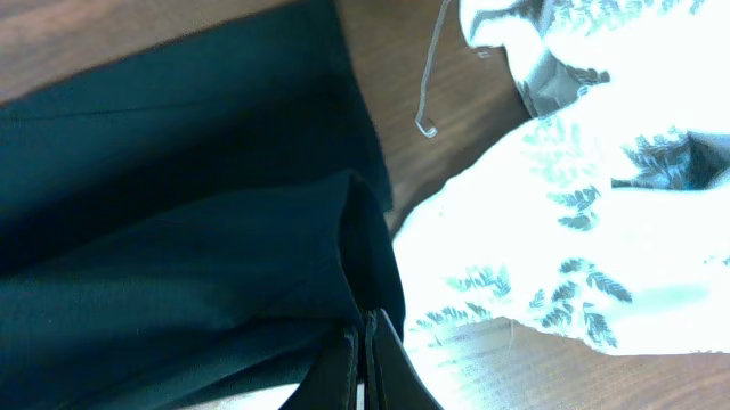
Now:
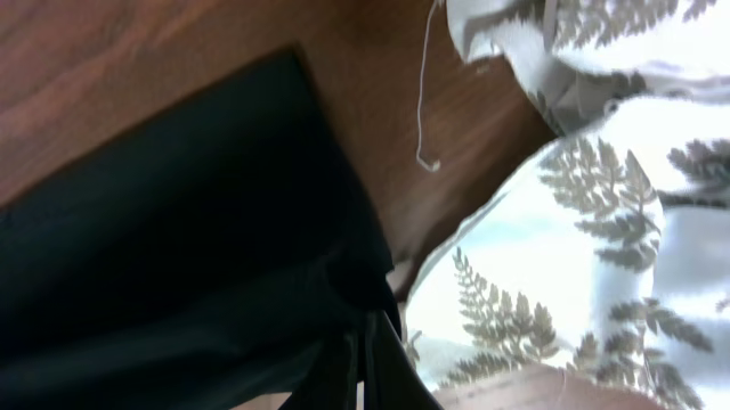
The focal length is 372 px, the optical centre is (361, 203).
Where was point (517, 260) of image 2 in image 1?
[489, 219]
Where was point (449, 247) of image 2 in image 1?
[435, 202]
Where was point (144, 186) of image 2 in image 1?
[155, 110]
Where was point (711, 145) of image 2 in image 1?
[652, 140]
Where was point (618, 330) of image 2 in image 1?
[565, 282]
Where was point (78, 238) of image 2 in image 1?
[75, 152]
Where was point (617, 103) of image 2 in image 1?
[589, 86]
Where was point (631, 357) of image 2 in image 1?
[572, 304]
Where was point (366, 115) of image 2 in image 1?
[377, 78]
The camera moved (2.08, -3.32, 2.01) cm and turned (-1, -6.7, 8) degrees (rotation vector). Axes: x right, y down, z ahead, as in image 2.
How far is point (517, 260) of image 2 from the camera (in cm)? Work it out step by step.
Match in image 1: (489, 219)
Lens distortion: small
Corrected for the turn = (489, 219) rotated by (1, 6.7, -8) degrees = (540, 191)
Shift in y = 191 - 260 = -69 px
Pixels from centre = 191 - 203 = -12 px
Depth = (focal length * move down - pixels from centre * move ahead) / shift = (372 * (-3.32) - (-12) * 2.01) / (-69) = (-1235.04 - (-24.12)) / (-69) = -1210.92 / (-69) = 17.5 cm
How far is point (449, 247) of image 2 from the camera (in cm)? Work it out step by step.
Match in image 1: (435, 202)
Lens distortion: small
Corrected for the turn = (435, 202) rotated by (1, 6.7, -8) degrees = (480, 182)
Shift in y = 182 - 247 = -65 px
Pixels from centre = 182 - 203 = -21 px
Depth = (focal length * move down - pixels from centre * move ahead) / shift = (372 * (-3.32) - (-21) * 2.01) / (-65) = (-1235.04 - (-42.21)) / (-65) = -1192.83 / (-65) = 18.4 cm
